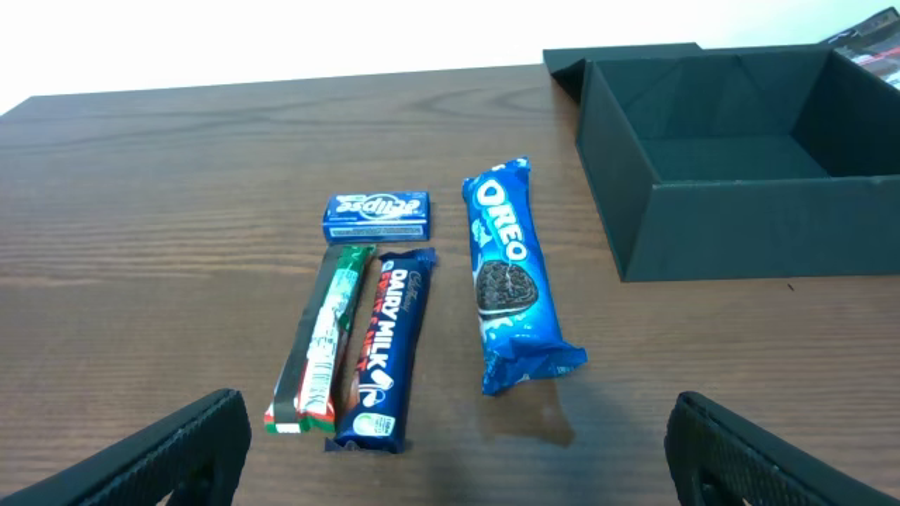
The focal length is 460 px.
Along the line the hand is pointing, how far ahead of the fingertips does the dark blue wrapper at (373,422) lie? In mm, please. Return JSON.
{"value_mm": 94}
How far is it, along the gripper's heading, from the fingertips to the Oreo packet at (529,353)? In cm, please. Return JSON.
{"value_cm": 11.4}
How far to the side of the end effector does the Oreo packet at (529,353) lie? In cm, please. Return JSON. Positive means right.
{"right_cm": 3.8}
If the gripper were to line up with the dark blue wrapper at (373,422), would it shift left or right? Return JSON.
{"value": "left"}
